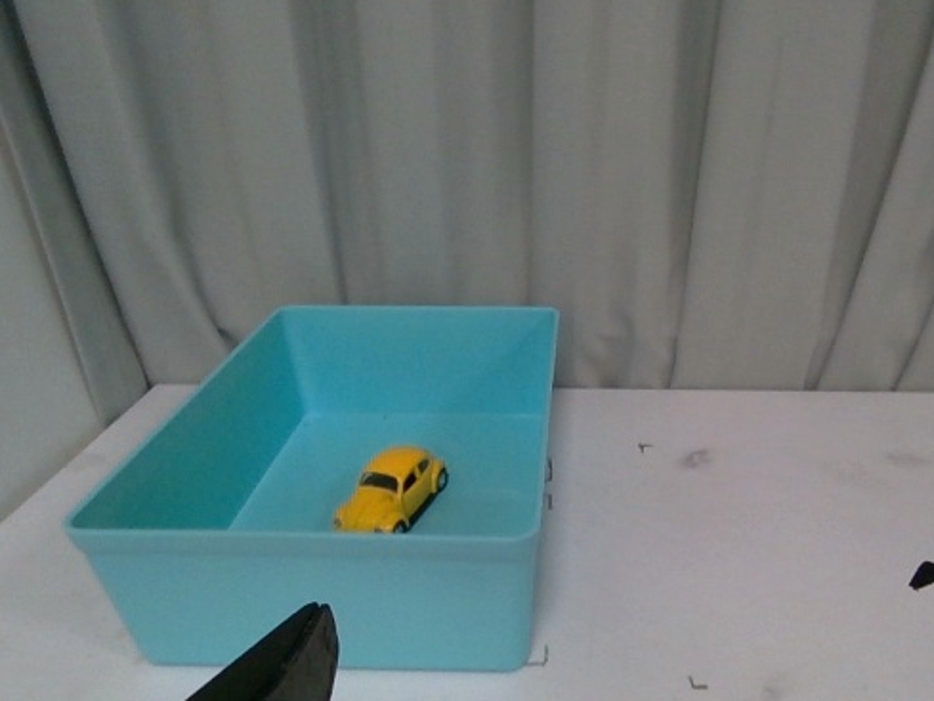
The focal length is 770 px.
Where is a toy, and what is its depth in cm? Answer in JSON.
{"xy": [403, 480], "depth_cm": 50.2}
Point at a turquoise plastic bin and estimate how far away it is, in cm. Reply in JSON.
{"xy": [285, 409], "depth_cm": 63.2}
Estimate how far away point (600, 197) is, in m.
0.594
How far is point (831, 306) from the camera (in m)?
0.648
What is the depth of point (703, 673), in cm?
42.9
